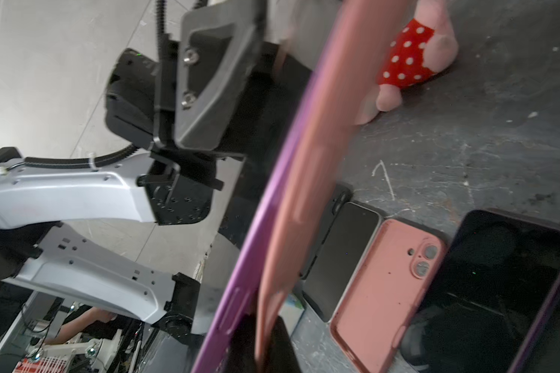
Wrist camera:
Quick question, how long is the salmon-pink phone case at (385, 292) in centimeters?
15.3 centimeters
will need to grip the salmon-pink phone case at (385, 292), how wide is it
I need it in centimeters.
7.4 centimeters
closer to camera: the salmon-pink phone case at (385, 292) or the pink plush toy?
the salmon-pink phone case
